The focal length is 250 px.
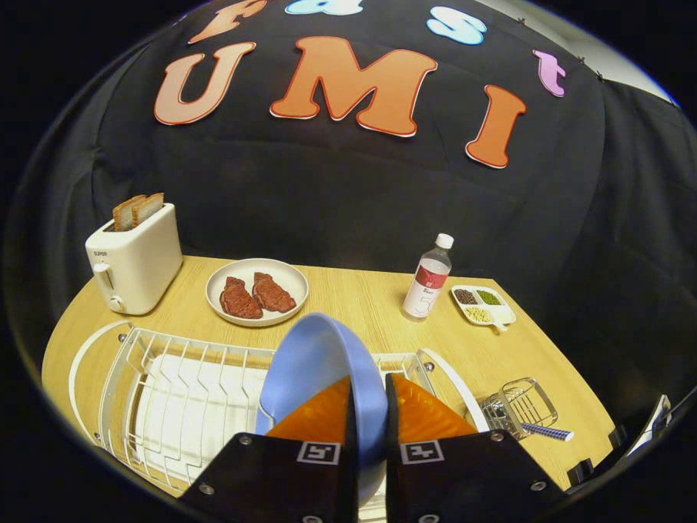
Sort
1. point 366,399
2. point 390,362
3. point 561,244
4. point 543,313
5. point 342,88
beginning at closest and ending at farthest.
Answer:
point 366,399 → point 390,362 → point 342,88 → point 561,244 → point 543,313

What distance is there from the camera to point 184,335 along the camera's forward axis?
320 mm

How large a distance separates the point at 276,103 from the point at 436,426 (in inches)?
25.68

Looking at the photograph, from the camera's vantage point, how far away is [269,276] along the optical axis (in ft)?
1.608

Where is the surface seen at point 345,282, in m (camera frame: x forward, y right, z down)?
(0.552, -0.007, 0.052)

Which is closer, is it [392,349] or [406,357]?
[406,357]

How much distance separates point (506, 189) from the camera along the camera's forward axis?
1.999 ft

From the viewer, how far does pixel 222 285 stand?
43.7 cm

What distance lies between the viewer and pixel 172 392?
0.223 m

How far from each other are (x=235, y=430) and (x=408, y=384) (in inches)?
9.44

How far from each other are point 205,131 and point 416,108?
51.1 centimetres

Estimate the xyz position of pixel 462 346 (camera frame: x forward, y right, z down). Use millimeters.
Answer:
(409, 210, 180)

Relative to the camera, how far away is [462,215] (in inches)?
25.41

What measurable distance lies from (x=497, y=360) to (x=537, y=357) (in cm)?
12.2

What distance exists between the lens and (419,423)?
0.258 feet

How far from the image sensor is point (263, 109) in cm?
45.6

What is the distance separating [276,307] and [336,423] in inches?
13.65

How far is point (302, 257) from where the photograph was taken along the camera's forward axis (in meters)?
0.672

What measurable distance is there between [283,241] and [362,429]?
1.980 feet

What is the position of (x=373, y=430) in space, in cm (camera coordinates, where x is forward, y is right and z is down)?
(8.2, 0.9, 8.1)

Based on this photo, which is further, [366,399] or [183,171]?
[183,171]

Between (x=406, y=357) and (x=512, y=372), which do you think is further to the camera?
(x=512, y=372)

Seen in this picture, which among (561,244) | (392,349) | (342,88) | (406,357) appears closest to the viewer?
(406,357)
